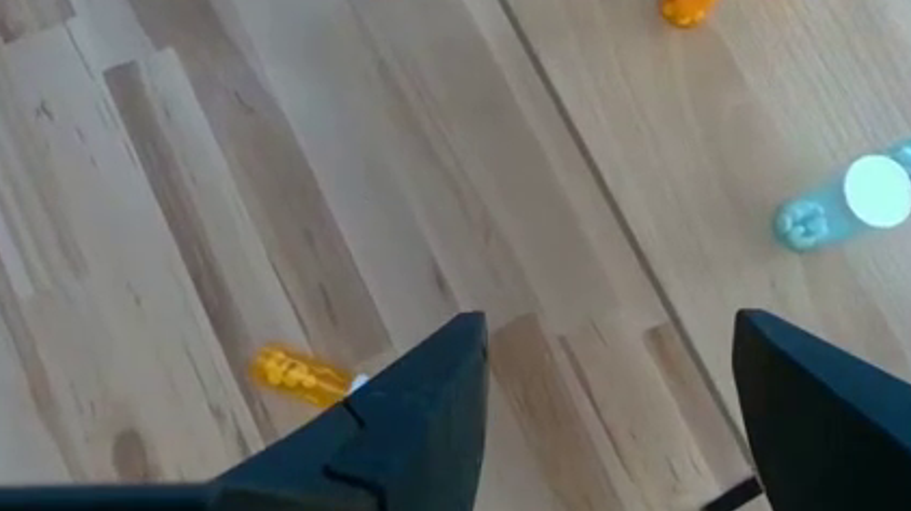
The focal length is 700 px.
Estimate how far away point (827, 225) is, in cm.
27.9
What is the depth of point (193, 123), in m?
0.42
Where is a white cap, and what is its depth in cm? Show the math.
Position in the image: (879, 192)
Edge pixels: (879, 156), (879, 227)
Span in the image = 227 - 156 = 71 px
True span ~ 2.5 cm
Depth = focal length * true span / span in the image = 700 * 2.5 / 71 = 24.6 cm
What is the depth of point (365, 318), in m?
0.41
